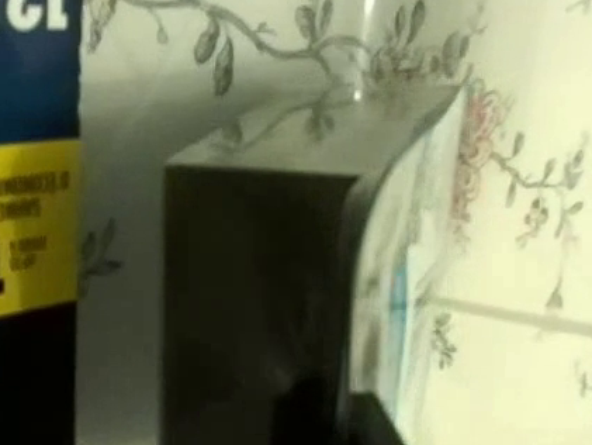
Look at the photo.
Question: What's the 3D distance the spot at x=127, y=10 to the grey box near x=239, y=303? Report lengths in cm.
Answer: about 7.1cm

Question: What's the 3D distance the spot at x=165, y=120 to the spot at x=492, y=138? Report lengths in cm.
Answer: about 11.3cm

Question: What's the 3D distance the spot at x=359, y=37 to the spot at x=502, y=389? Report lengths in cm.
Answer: about 12.8cm

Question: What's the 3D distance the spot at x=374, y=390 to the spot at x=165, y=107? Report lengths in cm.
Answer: about 7.3cm

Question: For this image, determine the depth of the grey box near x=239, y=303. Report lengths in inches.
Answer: about 6.0in

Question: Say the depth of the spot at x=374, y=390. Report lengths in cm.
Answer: about 17.2cm

